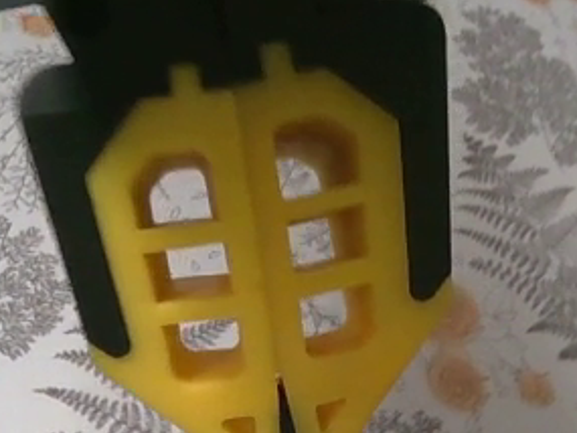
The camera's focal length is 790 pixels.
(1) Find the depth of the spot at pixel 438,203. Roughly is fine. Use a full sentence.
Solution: The scene depth at the spot at pixel 438,203 is 106 millimetres.
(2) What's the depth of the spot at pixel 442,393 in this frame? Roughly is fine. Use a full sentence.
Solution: As far as I can tell, the spot at pixel 442,393 is 354 millimetres from the camera.
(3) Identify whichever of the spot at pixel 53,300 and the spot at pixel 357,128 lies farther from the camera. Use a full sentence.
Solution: When the spot at pixel 53,300 and the spot at pixel 357,128 are compared by camera distance, the farther is the spot at pixel 53,300.
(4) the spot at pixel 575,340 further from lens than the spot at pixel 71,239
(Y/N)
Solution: Y.
